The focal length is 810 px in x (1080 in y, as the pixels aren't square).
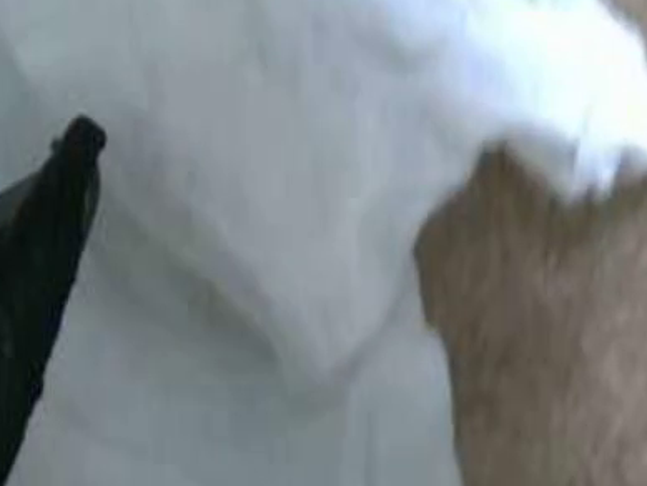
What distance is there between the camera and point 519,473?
13.7cm

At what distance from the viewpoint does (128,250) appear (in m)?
0.145

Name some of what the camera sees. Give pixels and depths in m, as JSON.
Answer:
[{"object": "tissue", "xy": [255, 135], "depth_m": 0.144}]

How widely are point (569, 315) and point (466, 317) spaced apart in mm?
20

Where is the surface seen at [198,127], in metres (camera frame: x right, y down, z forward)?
(-0.022, -0.015, 0.143)

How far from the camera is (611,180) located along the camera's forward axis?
153 mm

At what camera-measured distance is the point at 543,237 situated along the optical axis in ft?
0.498

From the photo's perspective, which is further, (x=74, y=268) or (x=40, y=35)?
(x=40, y=35)

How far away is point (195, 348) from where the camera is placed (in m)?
0.140

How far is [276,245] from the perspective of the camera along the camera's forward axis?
0.139 m

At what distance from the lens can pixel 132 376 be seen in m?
0.138

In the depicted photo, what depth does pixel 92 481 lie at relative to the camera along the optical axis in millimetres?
133

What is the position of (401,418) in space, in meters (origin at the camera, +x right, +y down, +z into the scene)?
(0.013, 0.022, 0.137)

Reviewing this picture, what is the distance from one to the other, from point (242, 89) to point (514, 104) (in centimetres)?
5.0

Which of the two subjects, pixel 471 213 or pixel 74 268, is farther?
pixel 471 213

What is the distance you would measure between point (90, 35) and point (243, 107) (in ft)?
0.095
